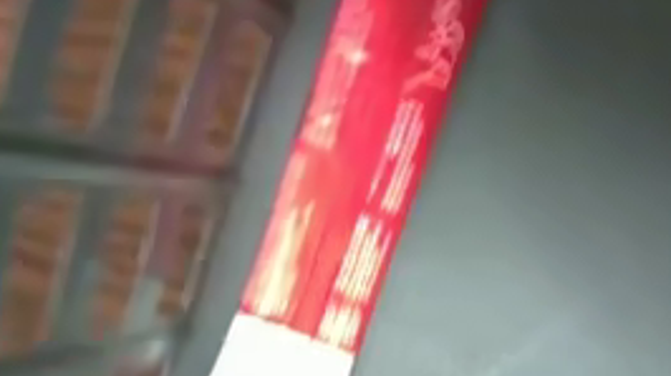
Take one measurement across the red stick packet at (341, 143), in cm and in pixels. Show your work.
Actual span ≈ 2.8 cm
Opposite edges: (298, 128), (421, 173)
Span in the image = √((421 - 298)² + (173 - 128)²) = 131 px
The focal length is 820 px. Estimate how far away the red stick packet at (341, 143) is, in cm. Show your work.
Distance = focal length · actual span / span in the image = 820 · 2.8 / 131 = 17.5 cm
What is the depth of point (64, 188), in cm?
12.3
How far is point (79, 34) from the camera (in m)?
0.11
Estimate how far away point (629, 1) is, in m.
0.17
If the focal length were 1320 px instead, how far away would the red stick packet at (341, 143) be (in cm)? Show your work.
Distance = focal length · actual span / span in the image = 1320 · 2.8 / 131 = 28.2 cm
